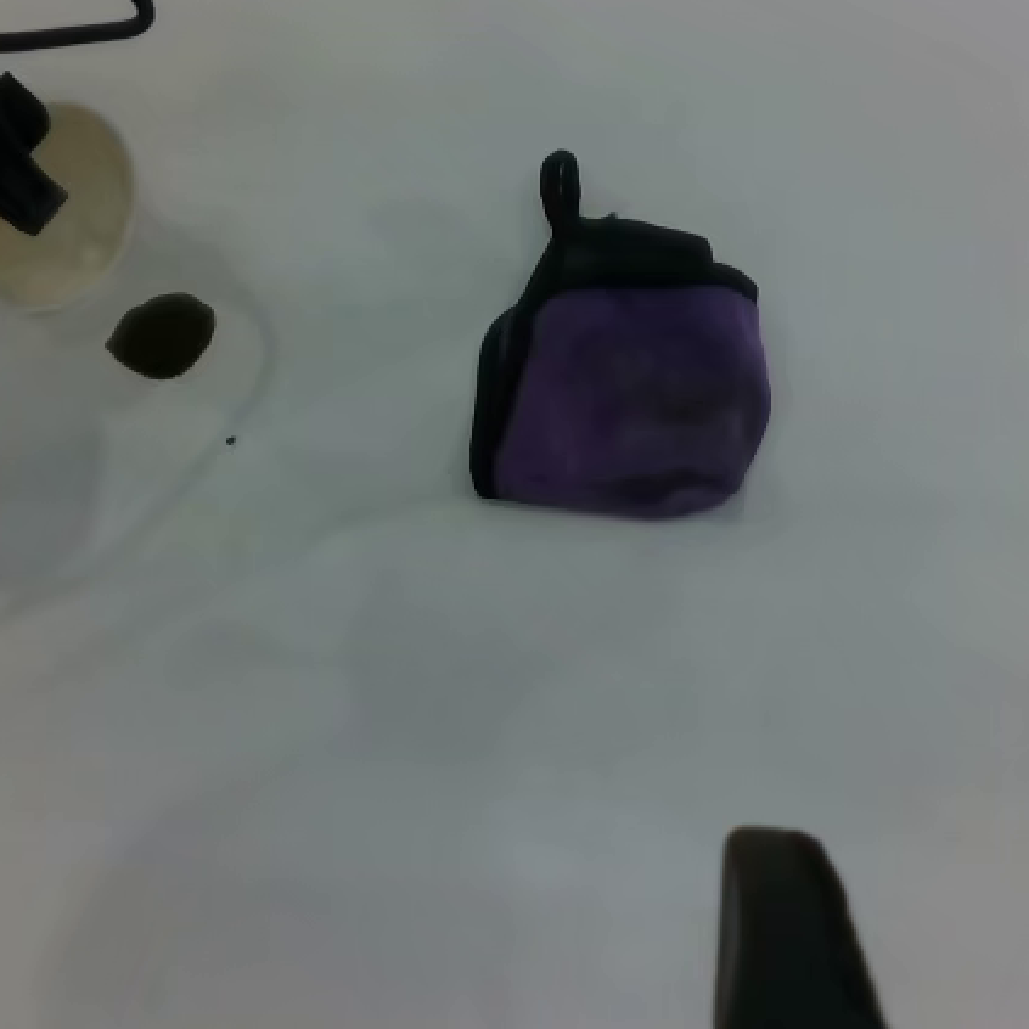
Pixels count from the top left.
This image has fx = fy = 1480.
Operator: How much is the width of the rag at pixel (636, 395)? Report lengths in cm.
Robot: 11.3 centimetres
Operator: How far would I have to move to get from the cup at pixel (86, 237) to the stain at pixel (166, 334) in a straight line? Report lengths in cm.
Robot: 5.1 centimetres
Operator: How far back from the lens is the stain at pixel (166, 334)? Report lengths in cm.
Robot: 61.9 centimetres
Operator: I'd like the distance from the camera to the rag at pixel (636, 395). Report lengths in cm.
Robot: 56.0 centimetres
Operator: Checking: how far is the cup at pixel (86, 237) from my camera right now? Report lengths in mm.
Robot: 613 millimetres
